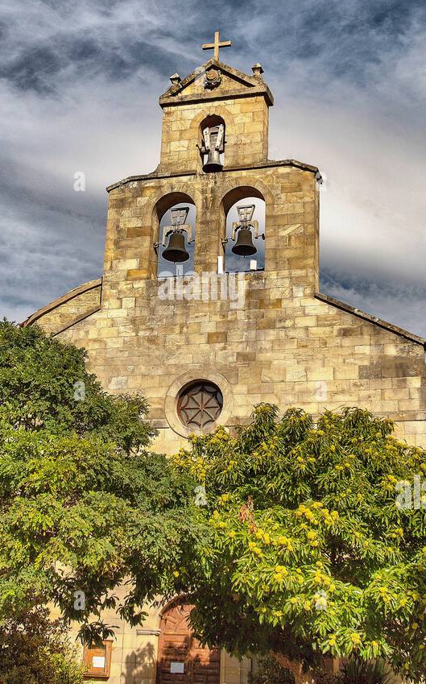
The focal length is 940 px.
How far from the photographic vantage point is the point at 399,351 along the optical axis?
1951 cm

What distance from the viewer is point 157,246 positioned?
22.2m

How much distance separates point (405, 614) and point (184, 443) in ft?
24.5

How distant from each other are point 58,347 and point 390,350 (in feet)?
24.6

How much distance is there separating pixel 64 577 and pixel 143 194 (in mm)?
10693

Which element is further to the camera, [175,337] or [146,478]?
[175,337]

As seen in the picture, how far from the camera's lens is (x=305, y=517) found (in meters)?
13.8

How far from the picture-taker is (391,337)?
1961 cm

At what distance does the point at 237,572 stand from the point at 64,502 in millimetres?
2588

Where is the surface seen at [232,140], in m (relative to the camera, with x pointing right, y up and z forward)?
(0.46, 4.82, 22.39)

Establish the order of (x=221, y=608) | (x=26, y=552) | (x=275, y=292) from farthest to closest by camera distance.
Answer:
(x=275, y=292) > (x=221, y=608) > (x=26, y=552)

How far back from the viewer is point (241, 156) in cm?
2217

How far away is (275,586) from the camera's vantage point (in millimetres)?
12896

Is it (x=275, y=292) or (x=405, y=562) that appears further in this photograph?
(x=275, y=292)

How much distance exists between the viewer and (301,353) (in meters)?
20.1

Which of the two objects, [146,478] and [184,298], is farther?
[184,298]

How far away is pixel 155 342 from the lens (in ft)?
69.1

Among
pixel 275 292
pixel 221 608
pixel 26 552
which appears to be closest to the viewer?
pixel 26 552

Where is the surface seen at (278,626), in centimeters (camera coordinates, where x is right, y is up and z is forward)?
(101, -439, 1459)

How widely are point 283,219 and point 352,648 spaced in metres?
10.8

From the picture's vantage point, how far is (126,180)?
22.7 m

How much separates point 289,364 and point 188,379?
2.25 metres

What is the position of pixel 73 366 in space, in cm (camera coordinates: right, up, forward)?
(-227, -39, 1525)
